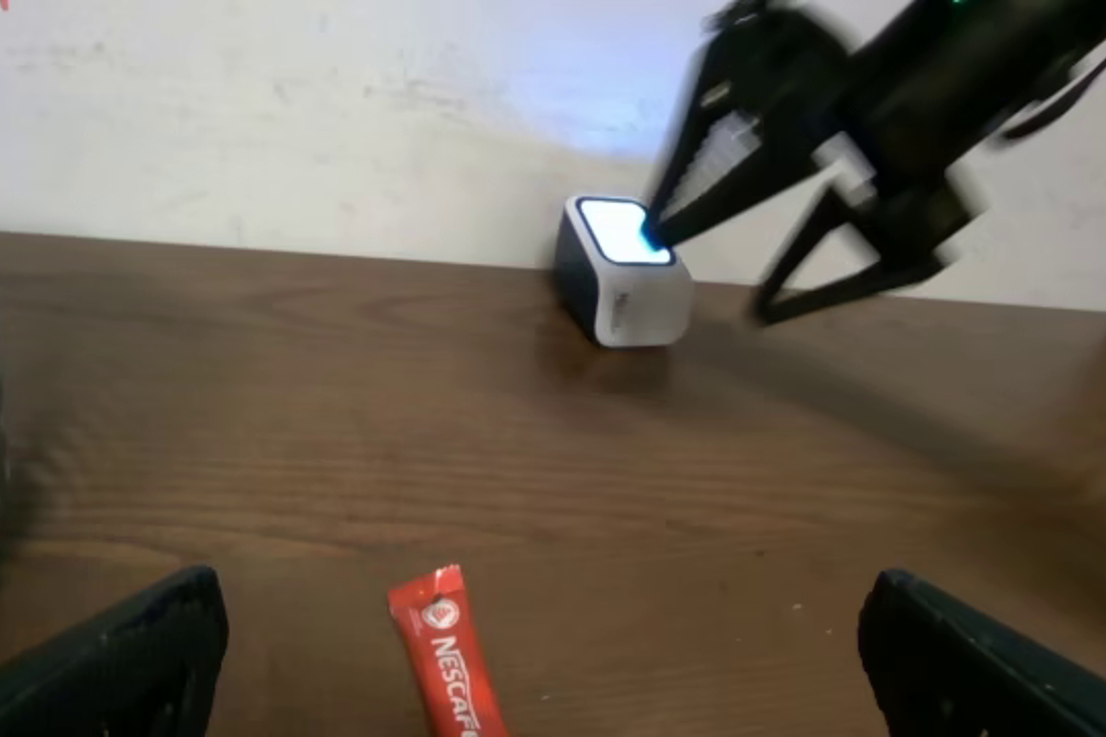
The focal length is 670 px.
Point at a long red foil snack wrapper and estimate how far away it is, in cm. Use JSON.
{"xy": [427, 602], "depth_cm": 28.6}
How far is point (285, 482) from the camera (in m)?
0.35
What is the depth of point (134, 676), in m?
0.08
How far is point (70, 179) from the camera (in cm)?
51.8
